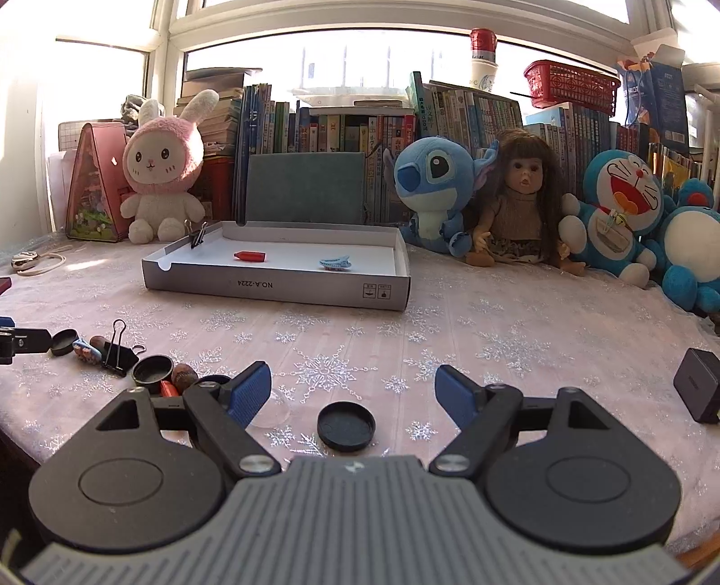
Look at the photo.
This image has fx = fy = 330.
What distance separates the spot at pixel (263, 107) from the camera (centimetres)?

57.4 cm.

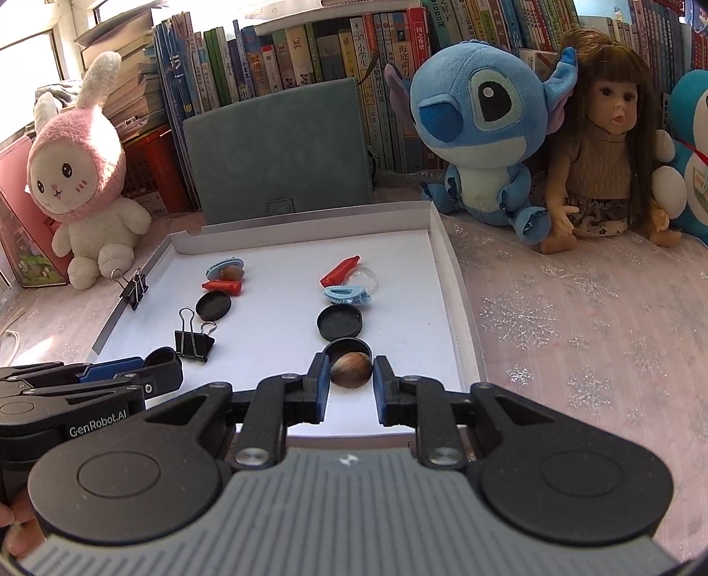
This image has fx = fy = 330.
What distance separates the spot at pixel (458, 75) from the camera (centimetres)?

22.4 cm.

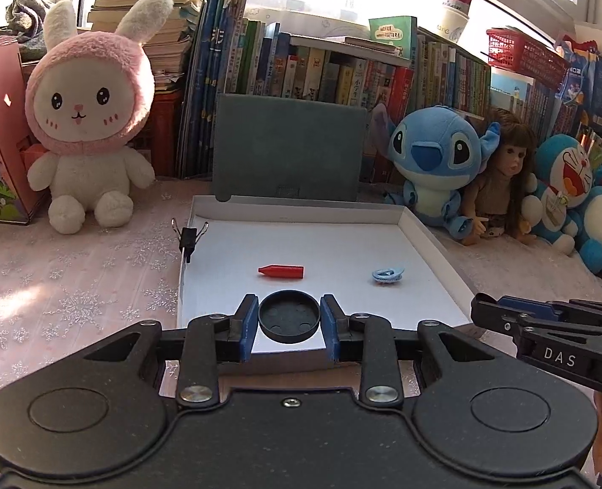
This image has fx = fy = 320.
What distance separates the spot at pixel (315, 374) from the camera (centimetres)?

23.9 cm.

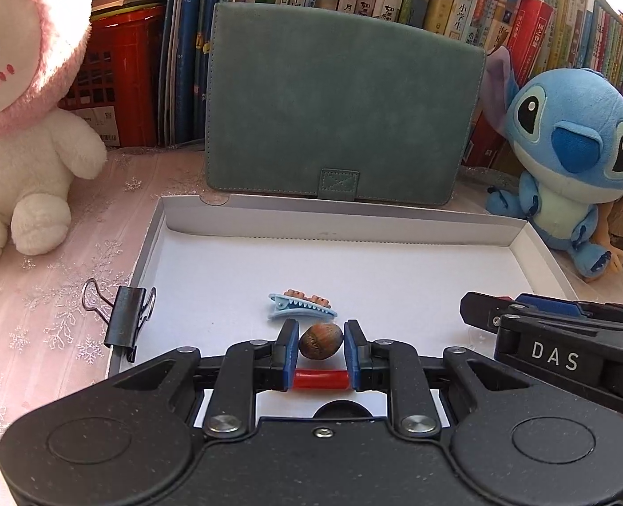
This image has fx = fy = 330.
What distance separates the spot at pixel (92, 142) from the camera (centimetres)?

19.8 cm.

